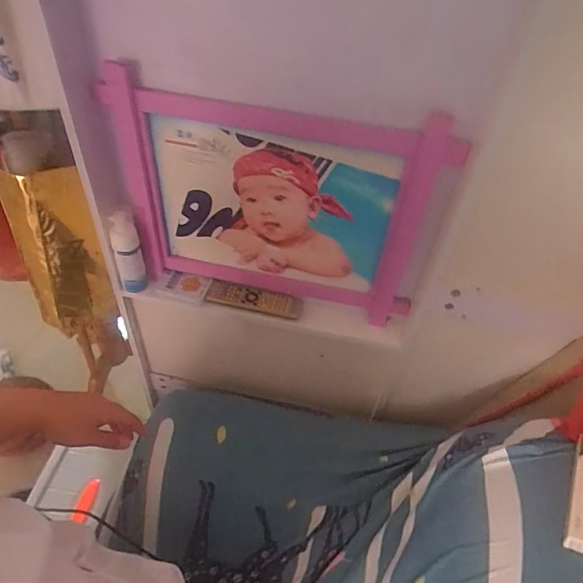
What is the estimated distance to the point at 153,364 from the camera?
1.106 m

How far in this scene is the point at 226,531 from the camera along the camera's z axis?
87.1 centimetres

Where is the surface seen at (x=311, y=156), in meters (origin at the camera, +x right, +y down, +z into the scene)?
(0.030, -0.198, 0.675)

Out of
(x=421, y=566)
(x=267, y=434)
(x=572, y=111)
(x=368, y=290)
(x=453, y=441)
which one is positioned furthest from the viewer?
(x=267, y=434)

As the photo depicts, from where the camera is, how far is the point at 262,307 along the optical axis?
87.0 cm

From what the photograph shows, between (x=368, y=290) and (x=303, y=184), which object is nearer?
(x=303, y=184)

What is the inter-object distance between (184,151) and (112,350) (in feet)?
2.989

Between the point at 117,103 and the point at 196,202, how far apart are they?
0.626ft

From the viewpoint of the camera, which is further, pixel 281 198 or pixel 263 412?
pixel 263 412

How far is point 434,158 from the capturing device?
62.6 cm

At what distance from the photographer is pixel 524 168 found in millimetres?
612

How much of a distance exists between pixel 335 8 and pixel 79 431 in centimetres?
57.0

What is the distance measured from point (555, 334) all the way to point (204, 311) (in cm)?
62.1

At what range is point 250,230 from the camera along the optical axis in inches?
31.89

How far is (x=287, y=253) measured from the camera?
82.6 centimetres

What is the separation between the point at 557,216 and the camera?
641 millimetres

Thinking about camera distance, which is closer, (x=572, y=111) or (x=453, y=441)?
(x=572, y=111)

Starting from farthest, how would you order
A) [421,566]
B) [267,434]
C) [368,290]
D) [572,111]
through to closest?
1. [267,434]
2. [368,290]
3. [421,566]
4. [572,111]

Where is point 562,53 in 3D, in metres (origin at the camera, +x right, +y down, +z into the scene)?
(0.295, -0.259, 0.502)

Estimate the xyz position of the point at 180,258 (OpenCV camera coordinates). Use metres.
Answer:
(-0.215, -0.063, 0.890)

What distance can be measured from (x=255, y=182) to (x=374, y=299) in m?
0.302

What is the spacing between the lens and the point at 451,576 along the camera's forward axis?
0.579 metres

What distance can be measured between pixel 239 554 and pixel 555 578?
1.735 feet
